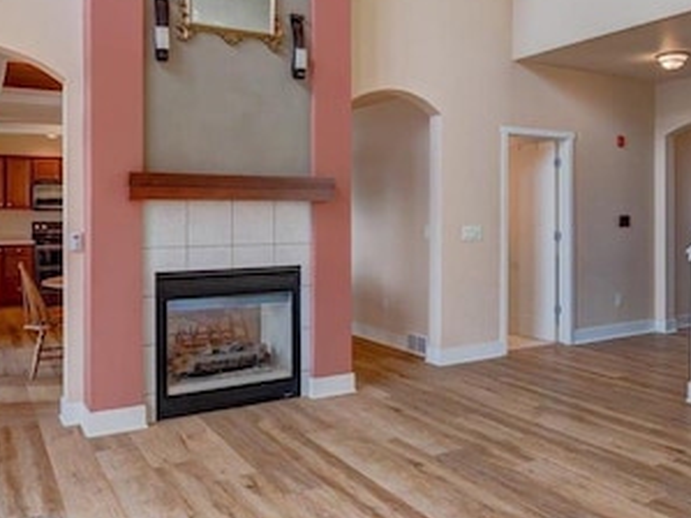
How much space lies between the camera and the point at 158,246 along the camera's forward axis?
438 cm

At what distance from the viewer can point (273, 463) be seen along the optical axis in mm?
3705

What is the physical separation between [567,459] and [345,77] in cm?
297

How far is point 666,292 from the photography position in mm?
7210

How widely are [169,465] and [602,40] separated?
442 cm

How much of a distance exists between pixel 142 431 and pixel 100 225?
128cm

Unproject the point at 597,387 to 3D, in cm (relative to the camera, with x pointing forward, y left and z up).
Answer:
(508, -190, -95)

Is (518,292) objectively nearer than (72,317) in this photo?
No

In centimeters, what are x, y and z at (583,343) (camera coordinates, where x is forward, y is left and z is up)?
(662, -235, -81)

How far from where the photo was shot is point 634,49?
551 centimetres

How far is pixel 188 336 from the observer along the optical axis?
465 centimetres

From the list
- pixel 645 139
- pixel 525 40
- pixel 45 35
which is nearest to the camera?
pixel 45 35

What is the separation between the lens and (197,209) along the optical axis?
14.7 feet

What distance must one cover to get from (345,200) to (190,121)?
1.26m

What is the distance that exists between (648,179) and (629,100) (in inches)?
35.0

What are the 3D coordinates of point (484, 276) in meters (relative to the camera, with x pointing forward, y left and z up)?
(6.05, -1.26, -0.14)

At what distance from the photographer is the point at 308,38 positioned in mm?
4740

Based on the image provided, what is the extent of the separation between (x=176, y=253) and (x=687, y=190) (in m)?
5.87

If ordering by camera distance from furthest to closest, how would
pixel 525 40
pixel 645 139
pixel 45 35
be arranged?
pixel 645 139
pixel 525 40
pixel 45 35

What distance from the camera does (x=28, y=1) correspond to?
4.04m

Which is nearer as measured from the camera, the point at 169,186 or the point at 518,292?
the point at 169,186

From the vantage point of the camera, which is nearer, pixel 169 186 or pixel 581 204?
pixel 169 186
